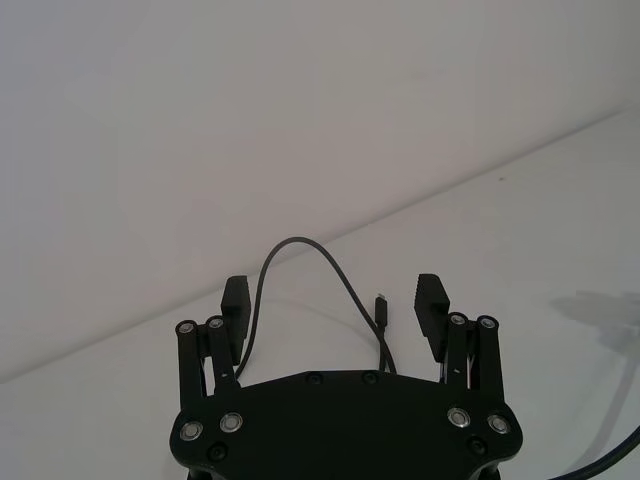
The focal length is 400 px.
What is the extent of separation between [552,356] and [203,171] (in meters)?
0.340

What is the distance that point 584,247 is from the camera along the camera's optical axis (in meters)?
0.370

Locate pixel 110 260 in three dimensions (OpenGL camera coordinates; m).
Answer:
(-0.211, -0.019, -0.396)

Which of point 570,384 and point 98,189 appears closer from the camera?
point 570,384

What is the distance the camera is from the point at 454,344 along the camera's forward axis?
0.457 ft

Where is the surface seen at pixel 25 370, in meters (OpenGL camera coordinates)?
(-0.294, -0.129, -0.391)

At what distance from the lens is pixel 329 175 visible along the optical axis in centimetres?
46.2

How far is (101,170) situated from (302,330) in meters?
0.238

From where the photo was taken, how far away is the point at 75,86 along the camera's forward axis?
31.7cm

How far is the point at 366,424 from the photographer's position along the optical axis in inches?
4.01

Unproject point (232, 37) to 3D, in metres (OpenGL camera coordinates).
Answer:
(-0.077, 0.182, -0.348)

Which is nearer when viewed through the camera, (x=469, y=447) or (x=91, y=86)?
(x=469, y=447)

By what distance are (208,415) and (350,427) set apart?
38 mm

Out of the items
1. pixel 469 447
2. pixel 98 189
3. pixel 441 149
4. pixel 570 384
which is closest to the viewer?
pixel 469 447

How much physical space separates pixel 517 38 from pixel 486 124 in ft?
0.347

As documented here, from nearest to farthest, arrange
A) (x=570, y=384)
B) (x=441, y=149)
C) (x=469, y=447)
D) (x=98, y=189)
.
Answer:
(x=469, y=447)
(x=570, y=384)
(x=98, y=189)
(x=441, y=149)

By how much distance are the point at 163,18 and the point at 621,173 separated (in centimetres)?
54.2

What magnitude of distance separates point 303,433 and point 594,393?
237 millimetres

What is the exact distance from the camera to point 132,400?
1.161 feet

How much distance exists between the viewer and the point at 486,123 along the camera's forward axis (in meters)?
0.522

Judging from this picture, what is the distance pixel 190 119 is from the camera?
36.5 cm

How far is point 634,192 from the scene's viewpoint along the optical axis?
0.443 m

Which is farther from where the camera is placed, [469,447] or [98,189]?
[98,189]
